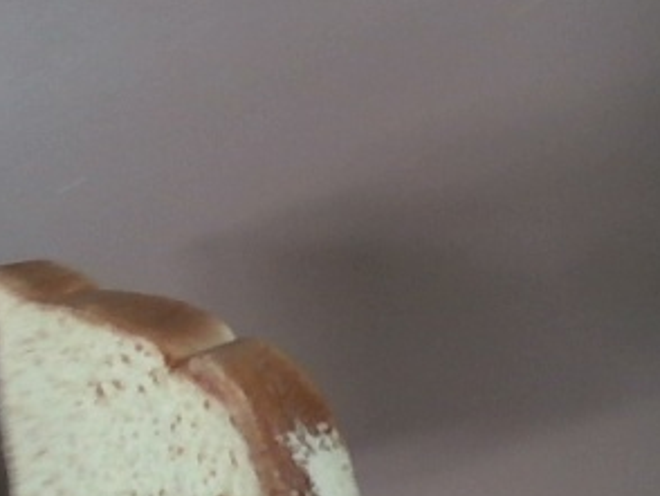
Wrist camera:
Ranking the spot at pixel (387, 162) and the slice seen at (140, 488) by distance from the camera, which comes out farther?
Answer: The spot at pixel (387, 162) is the more distant one.
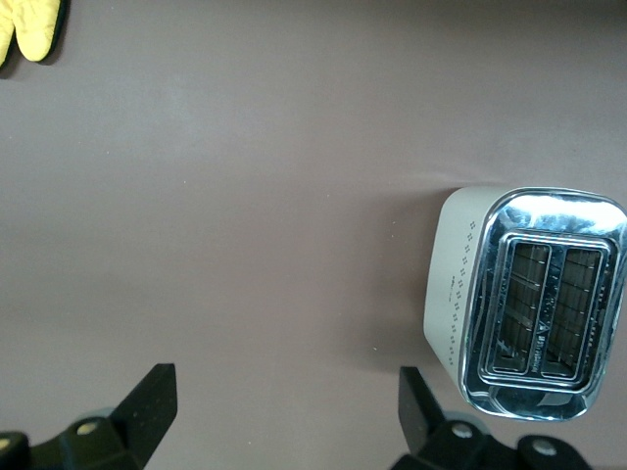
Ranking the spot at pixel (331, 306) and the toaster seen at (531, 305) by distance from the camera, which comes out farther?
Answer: The spot at pixel (331, 306) is the more distant one.
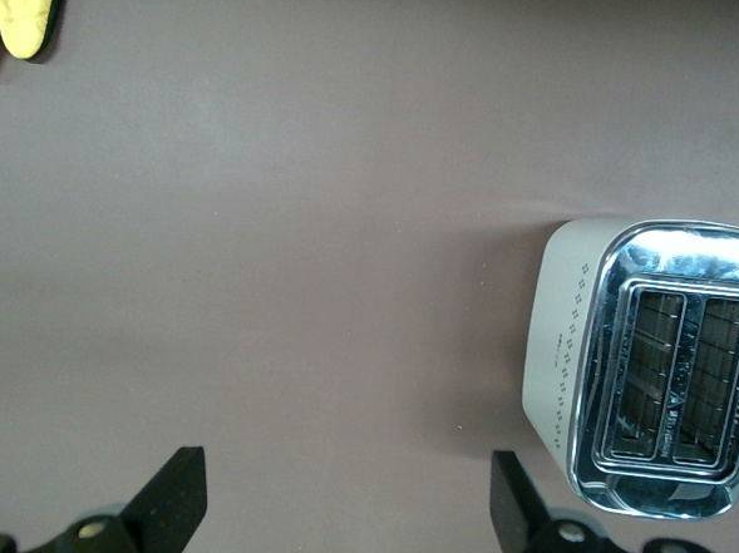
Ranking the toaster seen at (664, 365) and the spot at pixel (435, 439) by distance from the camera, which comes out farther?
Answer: The spot at pixel (435, 439) is the more distant one.
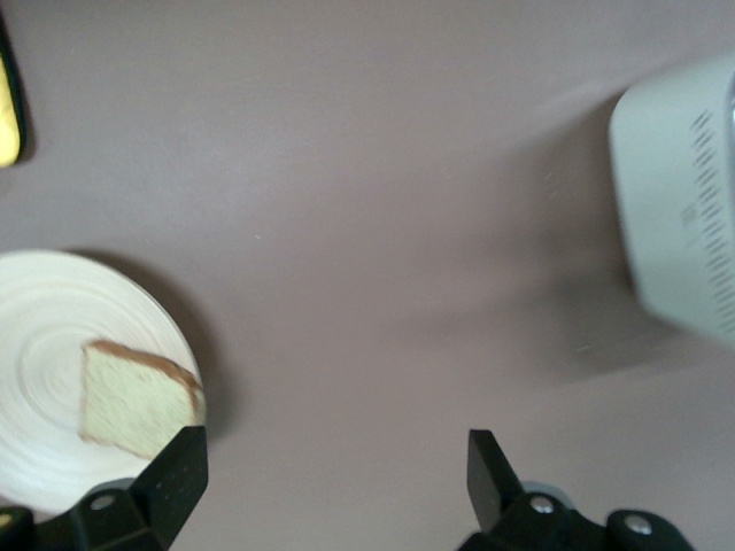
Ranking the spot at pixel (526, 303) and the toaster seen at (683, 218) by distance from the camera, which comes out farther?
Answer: The spot at pixel (526, 303) is the more distant one.
